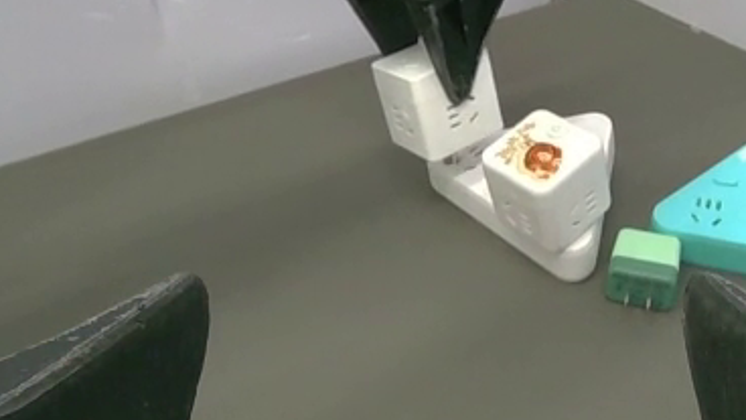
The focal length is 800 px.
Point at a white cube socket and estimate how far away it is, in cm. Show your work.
Pixel: (544, 169)
Edge pixels: (505, 133), (594, 222)
Apparent size = √((594 − 505)² + (222 − 133)²) = 126 px
Real size ≈ 7.7 cm
Distance from the camera = focal length × real size / apparent size = 800 × 7.7 / 126 = 48.9 cm
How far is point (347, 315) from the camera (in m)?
0.49
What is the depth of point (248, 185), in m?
0.60
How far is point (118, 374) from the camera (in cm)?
11.0
